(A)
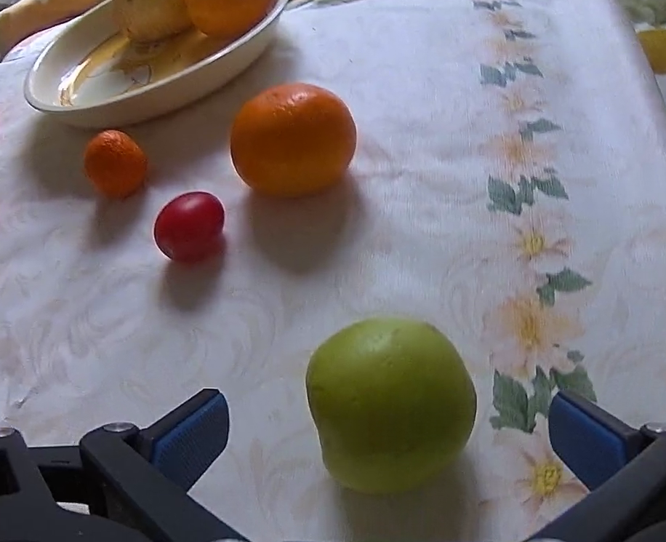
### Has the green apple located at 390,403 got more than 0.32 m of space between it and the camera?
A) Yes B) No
B)

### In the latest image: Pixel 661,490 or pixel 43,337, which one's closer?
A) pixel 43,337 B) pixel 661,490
B)

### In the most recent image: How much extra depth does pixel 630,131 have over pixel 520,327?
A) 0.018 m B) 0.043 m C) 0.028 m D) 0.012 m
B)

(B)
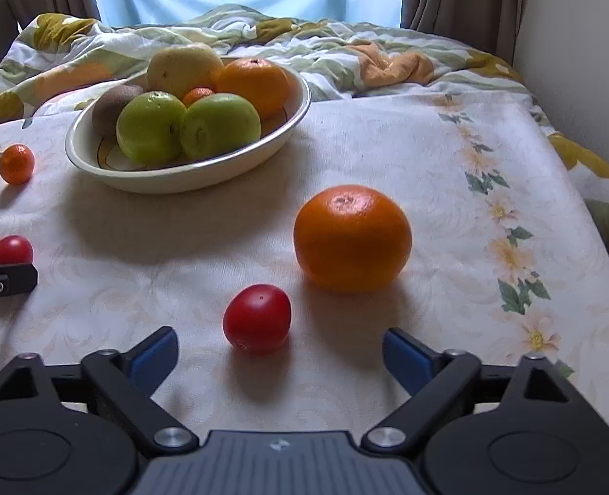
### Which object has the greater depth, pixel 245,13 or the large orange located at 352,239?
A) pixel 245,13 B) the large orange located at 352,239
A)

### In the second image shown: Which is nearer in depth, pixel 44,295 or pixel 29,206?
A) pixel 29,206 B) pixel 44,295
B)

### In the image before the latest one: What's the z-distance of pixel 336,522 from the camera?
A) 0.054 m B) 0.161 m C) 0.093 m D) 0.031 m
B)

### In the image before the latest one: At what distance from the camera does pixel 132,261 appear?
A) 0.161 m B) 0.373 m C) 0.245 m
C)

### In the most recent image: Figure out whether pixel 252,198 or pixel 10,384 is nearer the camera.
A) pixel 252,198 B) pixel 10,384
B)

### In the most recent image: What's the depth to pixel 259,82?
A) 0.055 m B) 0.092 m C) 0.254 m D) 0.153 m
C)

